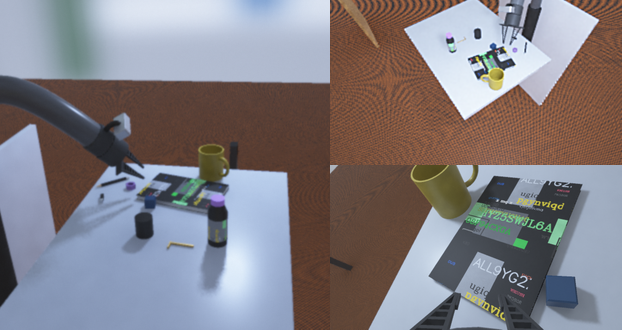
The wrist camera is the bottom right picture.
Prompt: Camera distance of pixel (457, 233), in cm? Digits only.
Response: 25.8

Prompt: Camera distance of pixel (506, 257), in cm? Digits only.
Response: 21.1

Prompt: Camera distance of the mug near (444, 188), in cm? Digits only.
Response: 24.4

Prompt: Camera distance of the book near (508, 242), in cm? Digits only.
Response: 22.1

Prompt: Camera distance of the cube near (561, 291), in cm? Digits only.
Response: 15.9

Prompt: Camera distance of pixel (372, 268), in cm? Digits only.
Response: 164.9

